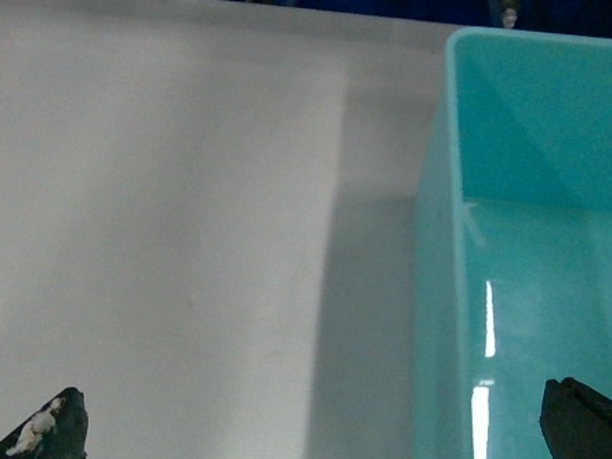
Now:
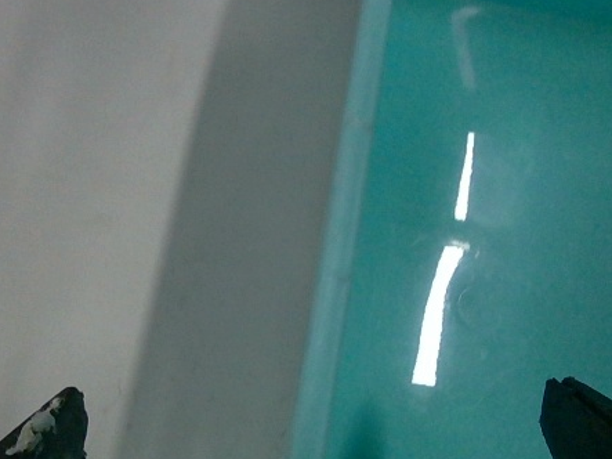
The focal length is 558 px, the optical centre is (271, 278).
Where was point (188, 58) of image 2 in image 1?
[309, 250]
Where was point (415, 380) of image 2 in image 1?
[490, 439]
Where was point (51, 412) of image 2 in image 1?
on the gripper
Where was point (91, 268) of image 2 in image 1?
[270, 383]
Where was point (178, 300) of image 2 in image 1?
[329, 399]
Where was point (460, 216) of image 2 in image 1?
[499, 331]
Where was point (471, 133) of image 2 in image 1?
[495, 279]
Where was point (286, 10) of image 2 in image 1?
[365, 215]
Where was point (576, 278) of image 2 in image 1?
[583, 364]
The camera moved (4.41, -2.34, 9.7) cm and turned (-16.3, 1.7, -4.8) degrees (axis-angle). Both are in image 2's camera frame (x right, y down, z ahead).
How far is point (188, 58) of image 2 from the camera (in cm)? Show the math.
In image 1: (309, 250)
Lens distortion: small
Corrected for the turn = (309, 250) rotated by (16.3, -1.7, 4.8) degrees = (303, 87)
Disparity in x = 303 - 188 = 115 px
Pixels from centre = 303 - 271 = 32 px
Depth = (focal length * move right - pixels from centre * move ahead) / disparity = (558 * 4.41 - 32 * 9.7) / 115 = (2460.78 - 310.4) / 115 = 2150.38 / 115 = 18.7 cm
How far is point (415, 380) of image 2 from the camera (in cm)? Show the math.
In image 1: (490, 439)
Lens distortion: small
Corrected for the turn = (490, 439) rotated by (16.3, -1.7, 4.8) degrees = (455, 291)
Disparity in y = 291 - 380 = -89 px
Pixels from centre = 291 - 278 = 13 px
Depth = (focal length * move down - pixels from centre * move ahead) / disparity = (558 * (-2.34) - 13 * 9.7) / (-89) = (-1305.72 - 126.1) / (-89) = -1431.82 / (-89) = 16.1 cm
